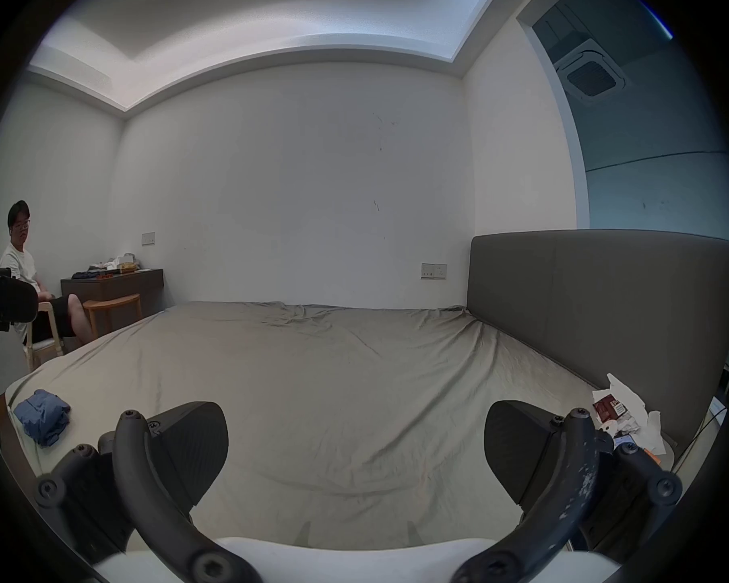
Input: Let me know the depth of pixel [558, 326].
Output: Its depth is about 65.3 centimetres.
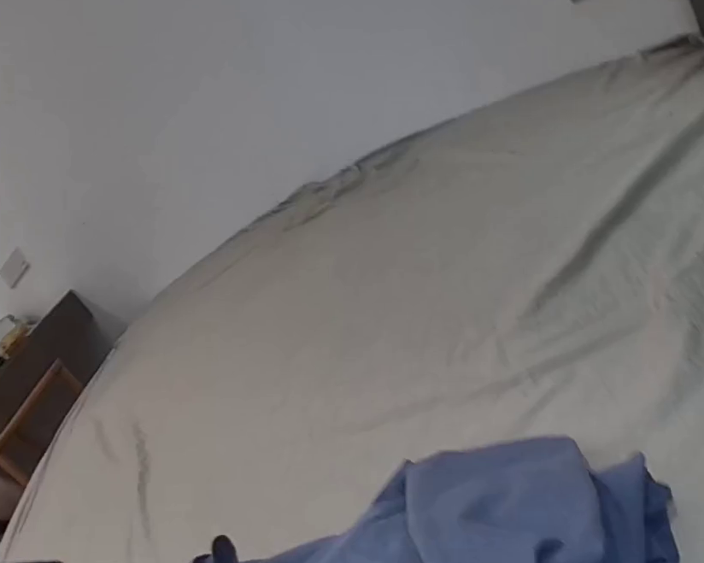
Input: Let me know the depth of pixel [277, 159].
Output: Its depth is about 150.1 centimetres.
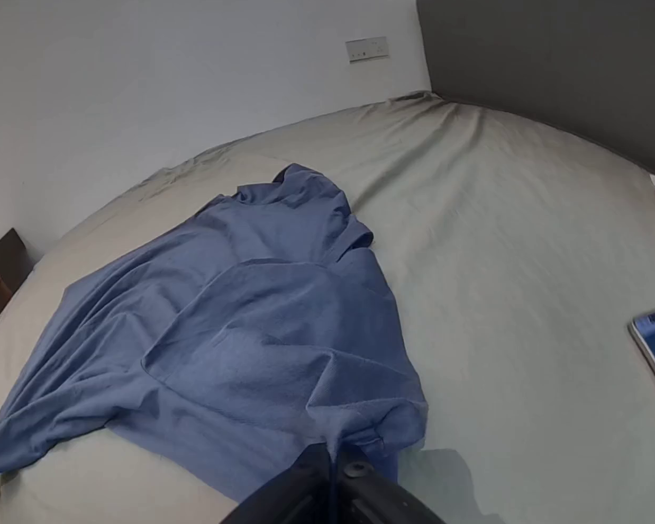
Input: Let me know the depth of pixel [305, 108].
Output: Its depth is about 121.0 centimetres.
